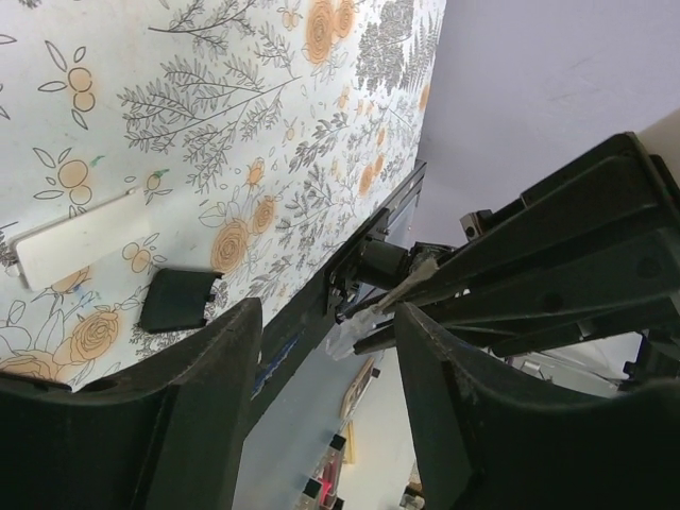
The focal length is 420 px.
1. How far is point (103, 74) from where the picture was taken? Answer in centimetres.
16.6
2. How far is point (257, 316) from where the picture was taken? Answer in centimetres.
14.3
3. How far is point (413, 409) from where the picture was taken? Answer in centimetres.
11.5
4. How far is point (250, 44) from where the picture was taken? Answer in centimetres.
23.9
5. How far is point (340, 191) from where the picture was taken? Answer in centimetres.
44.4
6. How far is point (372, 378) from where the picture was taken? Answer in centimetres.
100.2
